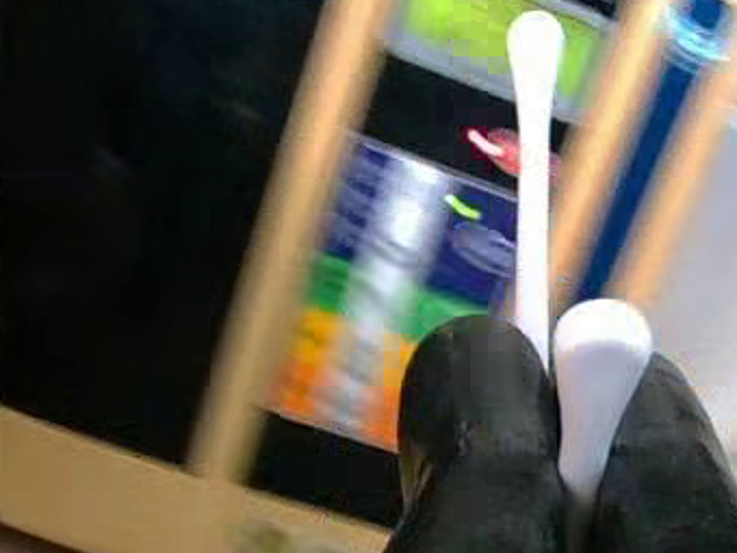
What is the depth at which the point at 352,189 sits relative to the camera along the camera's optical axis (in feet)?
0.952

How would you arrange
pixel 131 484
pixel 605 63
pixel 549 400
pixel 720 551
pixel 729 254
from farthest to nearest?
pixel 729 254 → pixel 131 484 → pixel 605 63 → pixel 549 400 → pixel 720 551

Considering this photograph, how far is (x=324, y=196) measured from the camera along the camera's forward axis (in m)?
0.291

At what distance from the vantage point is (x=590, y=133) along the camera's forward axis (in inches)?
11.17

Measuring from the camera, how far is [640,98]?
11.06 inches

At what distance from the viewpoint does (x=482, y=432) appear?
0.238ft

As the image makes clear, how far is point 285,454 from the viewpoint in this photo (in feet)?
1.017

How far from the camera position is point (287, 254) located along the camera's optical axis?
0.296 metres

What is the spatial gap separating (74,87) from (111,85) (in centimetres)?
1.2

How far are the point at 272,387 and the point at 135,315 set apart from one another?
0.050m

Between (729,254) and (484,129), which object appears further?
(729,254)

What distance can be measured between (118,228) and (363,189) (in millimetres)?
80

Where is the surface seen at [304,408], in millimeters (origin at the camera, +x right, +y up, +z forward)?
(-22, -46, 306)

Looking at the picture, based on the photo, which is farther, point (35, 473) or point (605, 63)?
point (35, 473)

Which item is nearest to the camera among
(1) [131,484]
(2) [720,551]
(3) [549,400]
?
(2) [720,551]

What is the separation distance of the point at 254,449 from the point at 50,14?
15.3 centimetres

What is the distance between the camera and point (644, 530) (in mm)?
62

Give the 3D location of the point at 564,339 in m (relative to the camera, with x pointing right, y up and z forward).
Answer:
(0.018, -0.006, 0.078)

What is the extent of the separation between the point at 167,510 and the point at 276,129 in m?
0.139

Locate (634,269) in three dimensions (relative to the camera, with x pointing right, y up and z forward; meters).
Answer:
(0.091, 0.002, 0.293)

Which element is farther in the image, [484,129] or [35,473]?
[35,473]

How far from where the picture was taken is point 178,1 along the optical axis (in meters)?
0.286

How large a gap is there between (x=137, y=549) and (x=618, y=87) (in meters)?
0.232
